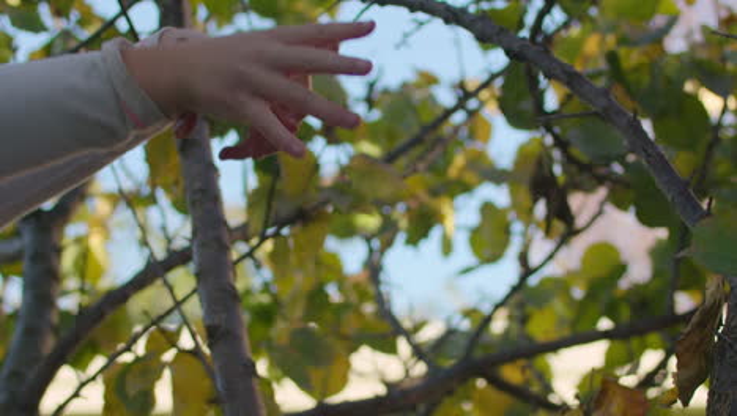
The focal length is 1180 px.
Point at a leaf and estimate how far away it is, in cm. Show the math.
Position in the image: (699, 342)
Edge pixels: (681, 402), (720, 276)
Span in pixels = √((720 - 681)² + (402 - 276)²) = 132 px
True span ≈ 9.8 cm
Depth = focal length × true span / span in pixels = 1180 × 9.8 / 132 = 87.6 cm
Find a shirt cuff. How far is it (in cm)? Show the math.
Position in the image: (131, 87)
Edge pixels: (118, 38), (147, 128)
Span in pixels = √((147 - 118)² + (128 - 38)²) = 95 px
True span ≈ 7.0 cm
Depth = focal length × true span / span in pixels = 1180 × 7.0 / 95 = 86.9 cm
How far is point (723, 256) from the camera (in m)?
0.803
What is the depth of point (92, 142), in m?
0.868
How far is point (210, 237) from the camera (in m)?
1.157
